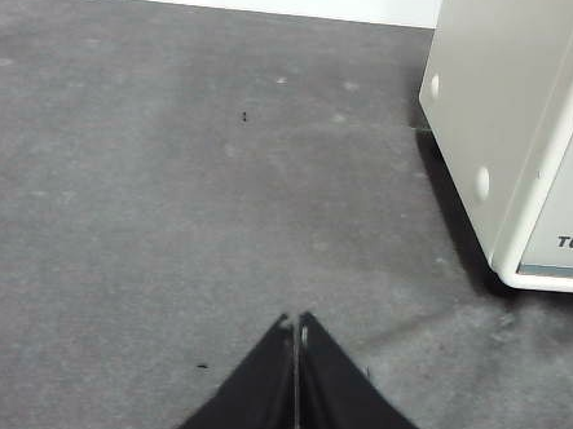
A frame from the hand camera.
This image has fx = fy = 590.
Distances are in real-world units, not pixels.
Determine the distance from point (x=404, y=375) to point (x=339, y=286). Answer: Straight line: 2.4 in.
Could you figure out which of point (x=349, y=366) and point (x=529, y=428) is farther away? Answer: The farther one is point (x=529, y=428).
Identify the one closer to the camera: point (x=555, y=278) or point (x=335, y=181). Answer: point (x=555, y=278)
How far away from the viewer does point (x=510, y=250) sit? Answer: Its depth is about 10.6 in.
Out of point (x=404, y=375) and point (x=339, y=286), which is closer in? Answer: Going with point (x=404, y=375).
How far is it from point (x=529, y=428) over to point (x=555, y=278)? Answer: Close to 2.8 in.
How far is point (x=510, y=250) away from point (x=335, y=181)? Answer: Around 5.7 in.
